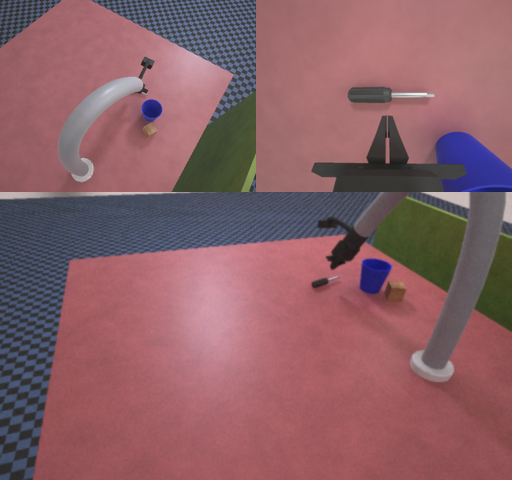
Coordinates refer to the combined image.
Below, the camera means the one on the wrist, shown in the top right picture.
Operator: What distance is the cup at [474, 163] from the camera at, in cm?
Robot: 12 centimeters
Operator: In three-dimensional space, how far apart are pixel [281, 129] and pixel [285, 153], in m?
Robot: 0.07 meters
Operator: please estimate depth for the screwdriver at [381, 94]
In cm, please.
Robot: 15 centimeters
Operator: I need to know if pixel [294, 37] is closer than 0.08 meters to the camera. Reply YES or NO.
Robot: NO
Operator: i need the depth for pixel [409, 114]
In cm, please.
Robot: 18 centimeters
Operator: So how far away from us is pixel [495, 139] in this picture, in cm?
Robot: 17 centimeters
